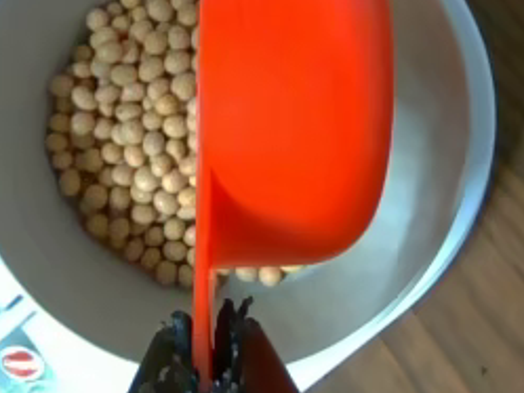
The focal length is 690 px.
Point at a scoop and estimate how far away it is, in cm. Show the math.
Location: (295, 24)
Endpoints: (200, 149), (385, 154)
Apparent size = √((385 - 200)² + (154 - 149)²) = 185 px
Real size ≈ 2.5 cm
Depth = focal length · real size / apparent size = 690 · 2.5 / 185 = 9.3 cm
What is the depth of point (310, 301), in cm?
17.2
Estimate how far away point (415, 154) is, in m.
0.167
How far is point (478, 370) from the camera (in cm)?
22.3
